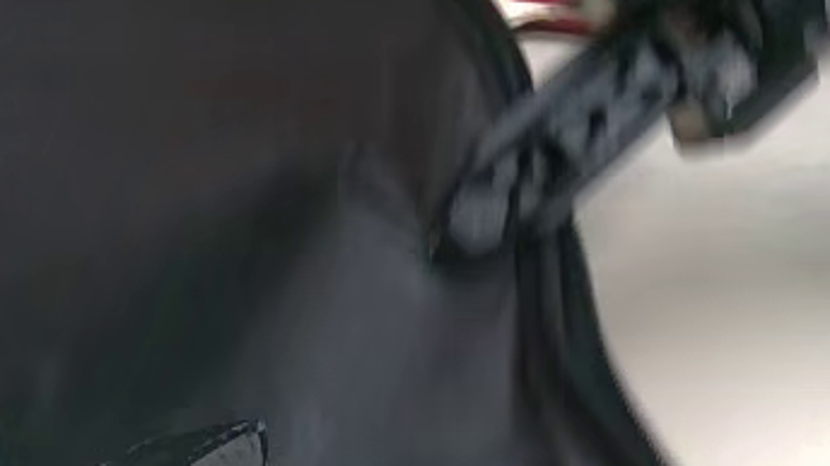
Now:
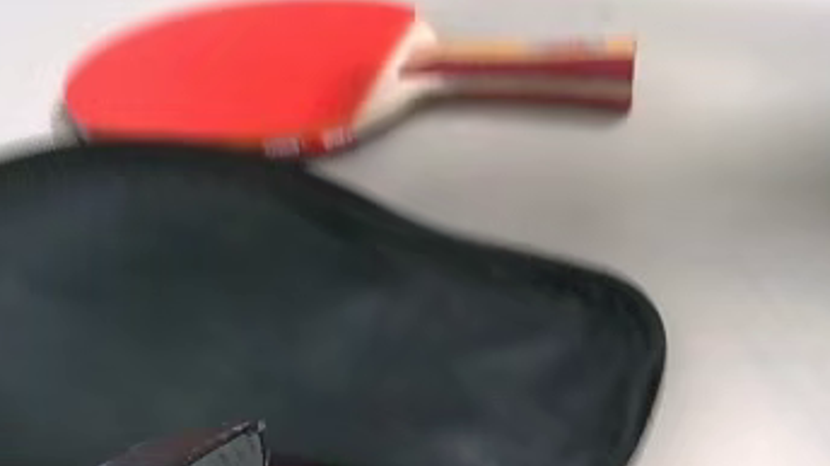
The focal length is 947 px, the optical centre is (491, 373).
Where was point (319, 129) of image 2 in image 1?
hidden
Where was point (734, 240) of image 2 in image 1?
[818, 185]
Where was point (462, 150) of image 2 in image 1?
hidden
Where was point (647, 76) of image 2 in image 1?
hidden
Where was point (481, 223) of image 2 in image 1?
hidden
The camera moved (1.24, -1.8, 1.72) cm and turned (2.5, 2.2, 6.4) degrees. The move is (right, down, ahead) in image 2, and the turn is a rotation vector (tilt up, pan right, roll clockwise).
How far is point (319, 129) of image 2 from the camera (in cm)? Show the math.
Same point in image 1: hidden, so can't triangulate
Depth by eye: about 37.7 cm
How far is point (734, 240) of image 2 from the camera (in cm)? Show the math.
Same point in image 1: (818, 185)
Lens distortion: small
Without the rotation = (818, 185) rotated by (-2.5, -2.2, -6.4) degrees = (755, 197)
Disparity in y = 197 - 240 = -43 px
Pixels from centre = 197 - 373 = -176 px
Depth = (focal length * move down - pixels from centre * move ahead) / disparity = (947 * (-1.8) - (-176) * 1.72) / (-43) = (-1704.6 - (-302.72)) / (-43) = -1401.88 / (-43) = 32.6 cm
